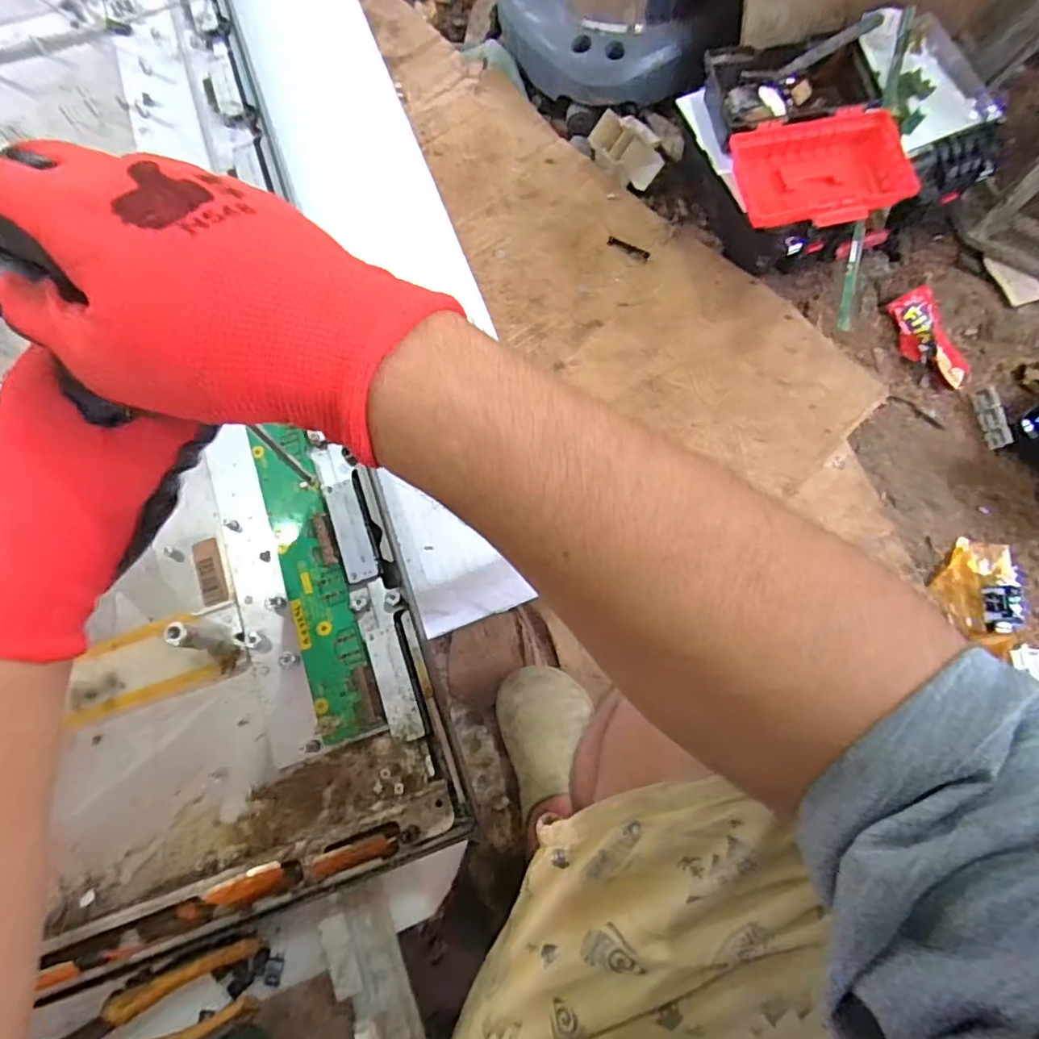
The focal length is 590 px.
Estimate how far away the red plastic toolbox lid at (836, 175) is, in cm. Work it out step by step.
Opposite edges: (736, 188), (909, 158)
Real span: about 21.7 cm
Apparent span = sqrt((909 - 736)^2 + (188 - 158)^2) = 176 px
Depth = focal length * real span / apparent span = 590 * 21.7 / 176 = 72.7 cm
